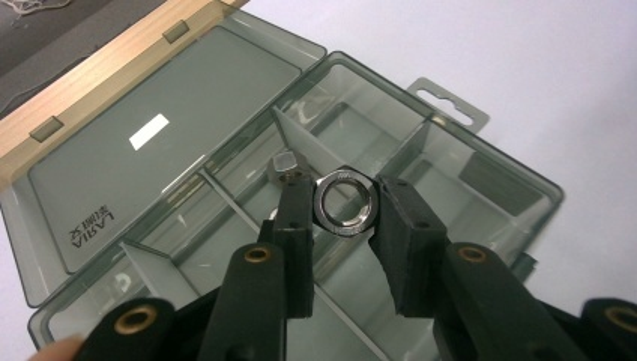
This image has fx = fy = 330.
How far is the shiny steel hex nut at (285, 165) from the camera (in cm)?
18.6
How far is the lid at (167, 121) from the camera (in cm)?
19.7
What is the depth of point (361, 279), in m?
0.166
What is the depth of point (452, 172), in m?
0.177
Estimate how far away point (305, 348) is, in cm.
15.7
